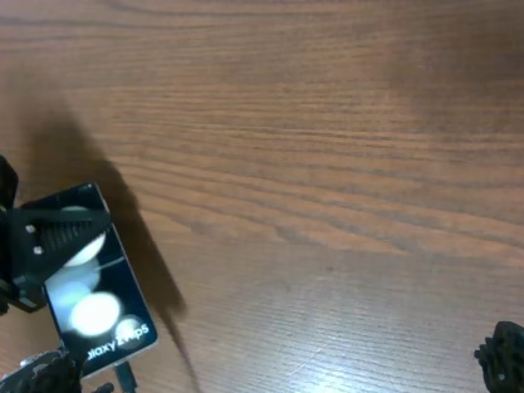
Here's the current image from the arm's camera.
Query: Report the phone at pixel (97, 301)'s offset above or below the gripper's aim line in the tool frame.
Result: 13 centimetres down
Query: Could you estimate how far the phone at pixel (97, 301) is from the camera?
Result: Approx. 35 centimetres
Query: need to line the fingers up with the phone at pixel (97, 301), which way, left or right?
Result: Left
